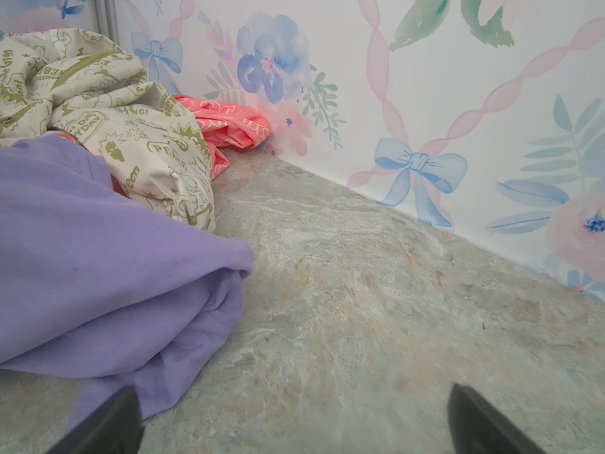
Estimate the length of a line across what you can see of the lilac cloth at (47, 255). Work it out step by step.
Physical size ≈ 18.4 cm
Endpoints: (25, 371), (69, 142)
Size in pixels = √((69 − 25)² + (371 − 142)²) = 233 px
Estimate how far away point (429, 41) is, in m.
0.45
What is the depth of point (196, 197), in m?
0.32
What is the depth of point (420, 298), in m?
0.40
